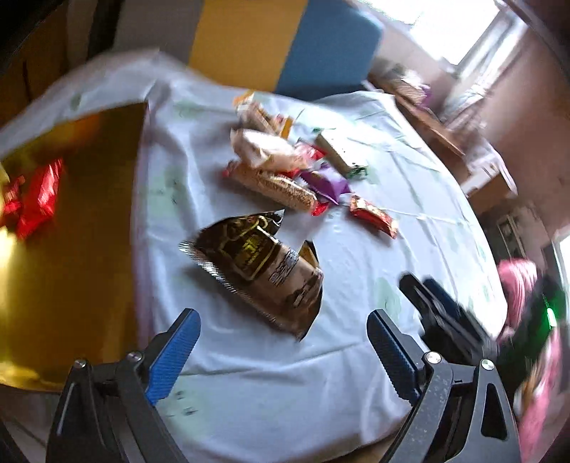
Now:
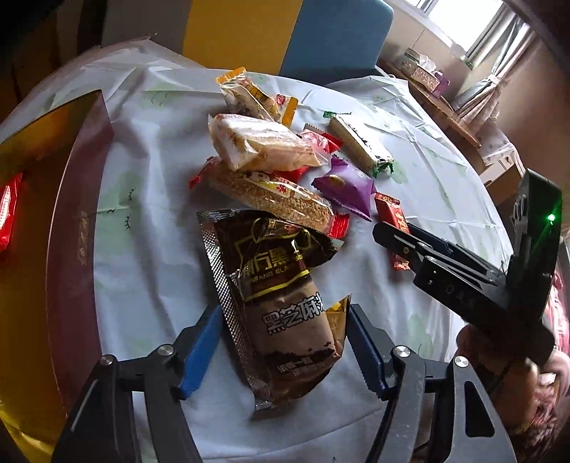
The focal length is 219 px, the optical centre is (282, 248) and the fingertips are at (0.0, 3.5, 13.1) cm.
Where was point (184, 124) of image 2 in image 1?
[208, 133]
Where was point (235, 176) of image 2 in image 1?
[252, 173]
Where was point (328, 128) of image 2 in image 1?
[316, 141]
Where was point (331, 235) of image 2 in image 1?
[314, 213]
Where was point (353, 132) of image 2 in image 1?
[335, 145]
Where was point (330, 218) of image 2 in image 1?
[314, 202]
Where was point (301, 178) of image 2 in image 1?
[295, 176]
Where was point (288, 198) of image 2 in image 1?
[286, 188]
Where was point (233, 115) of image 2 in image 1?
[249, 130]
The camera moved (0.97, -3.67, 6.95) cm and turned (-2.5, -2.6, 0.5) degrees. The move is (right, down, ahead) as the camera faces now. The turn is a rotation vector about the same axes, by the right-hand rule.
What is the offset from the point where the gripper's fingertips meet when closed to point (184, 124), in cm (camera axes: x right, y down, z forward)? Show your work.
Match in image 1: (208, 133)
Lens distortion: too large to triangulate
Depth ≈ 17.4 cm
Right of the camera ≈ -9.7 cm
Down from the camera ≈ -12.3 cm
From the fingertips = (right, down, depth) − fingertips = (-9.7, -12.3, 17.4) − (0.0, 3.5, 13.1) = (-9.7, -15.8, 4.3) cm
Between the fingers? no
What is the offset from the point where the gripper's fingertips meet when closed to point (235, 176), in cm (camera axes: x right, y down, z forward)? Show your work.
Match in image 1: (252, 173)
Lens distortion: small
Without the rotation = (252, 173) rotated by (2.5, 2.6, -0.5) degrees = (261, 163)
Shift in x = 261 − 235 = 26 px
Pixels from centre = 261 − 282 = -21 px
Depth = (focal length × move right − pixels from centre × move ahead) ÷ shift = (219 × 0.97 − (-21) × 6.95) ÷ 26 = (212.43 − (-145.95)) ÷ 26 = 358.38 ÷ 26 = 13.8 cm
Right of the camera ≈ -3.1 cm
Down from the camera ≈ -4.8 cm
From the fingertips = (right, down, depth) − fingertips = (-3.1, -4.8, 13.8) − (0.0, 3.5, 13.1) = (-3.1, -8.3, 0.7) cm
Between the fingers? no
